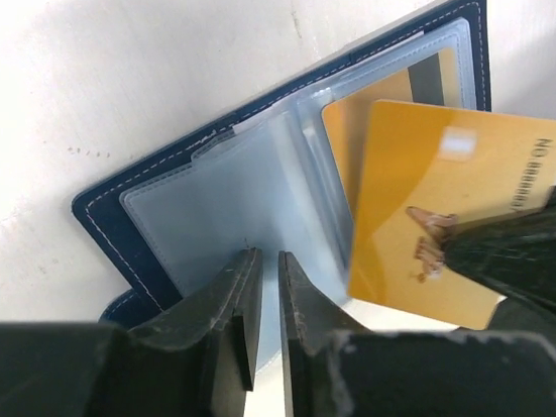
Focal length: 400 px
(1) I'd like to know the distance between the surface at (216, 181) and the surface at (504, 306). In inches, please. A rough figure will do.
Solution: 9 inches
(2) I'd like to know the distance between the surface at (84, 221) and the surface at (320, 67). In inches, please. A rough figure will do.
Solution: 4 inches
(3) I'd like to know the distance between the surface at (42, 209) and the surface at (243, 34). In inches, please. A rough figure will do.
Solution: 3 inches
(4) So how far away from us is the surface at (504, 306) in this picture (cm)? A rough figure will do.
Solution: 25 centimeters
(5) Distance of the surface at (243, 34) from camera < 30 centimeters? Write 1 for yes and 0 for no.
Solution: 1
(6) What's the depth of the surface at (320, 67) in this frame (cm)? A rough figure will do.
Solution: 14 centimeters
